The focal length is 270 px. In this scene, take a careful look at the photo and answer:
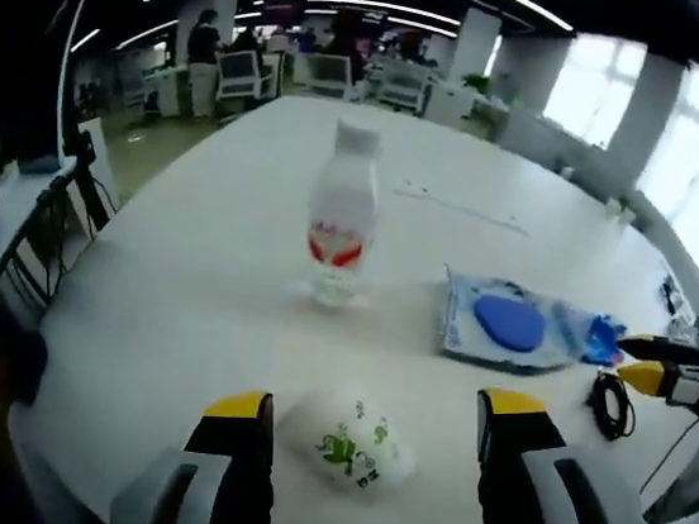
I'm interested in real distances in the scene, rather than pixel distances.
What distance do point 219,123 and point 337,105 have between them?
99.55 inches

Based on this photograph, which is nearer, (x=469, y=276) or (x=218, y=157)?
(x=469, y=276)

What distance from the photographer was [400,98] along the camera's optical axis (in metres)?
2.499

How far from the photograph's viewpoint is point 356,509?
14.0 cm

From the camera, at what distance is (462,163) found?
2.013 ft

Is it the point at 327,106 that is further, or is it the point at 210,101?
the point at 210,101

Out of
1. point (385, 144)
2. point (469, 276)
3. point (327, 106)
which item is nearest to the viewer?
point (469, 276)

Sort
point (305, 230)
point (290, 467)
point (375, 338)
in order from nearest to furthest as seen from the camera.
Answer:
point (290, 467)
point (375, 338)
point (305, 230)

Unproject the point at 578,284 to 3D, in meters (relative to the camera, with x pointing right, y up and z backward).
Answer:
(0.425, -0.033, -0.367)

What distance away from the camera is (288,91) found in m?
3.037

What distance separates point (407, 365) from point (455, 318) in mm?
76

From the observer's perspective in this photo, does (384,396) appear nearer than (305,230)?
Yes

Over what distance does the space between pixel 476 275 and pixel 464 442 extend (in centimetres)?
22.0

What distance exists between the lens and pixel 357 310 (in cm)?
27.1

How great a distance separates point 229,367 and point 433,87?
3069 millimetres

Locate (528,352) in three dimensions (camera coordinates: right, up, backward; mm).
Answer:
(207, -102, -249)

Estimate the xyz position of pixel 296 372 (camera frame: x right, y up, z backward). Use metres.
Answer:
(-0.047, -0.095, -0.217)

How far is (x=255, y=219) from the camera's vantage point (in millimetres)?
347

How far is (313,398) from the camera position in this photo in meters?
0.147

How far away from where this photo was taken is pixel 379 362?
0.768 feet

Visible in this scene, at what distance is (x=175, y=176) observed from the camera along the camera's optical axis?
411 millimetres

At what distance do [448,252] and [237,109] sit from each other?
122.62 inches

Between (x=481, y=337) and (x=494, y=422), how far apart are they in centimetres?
21.9
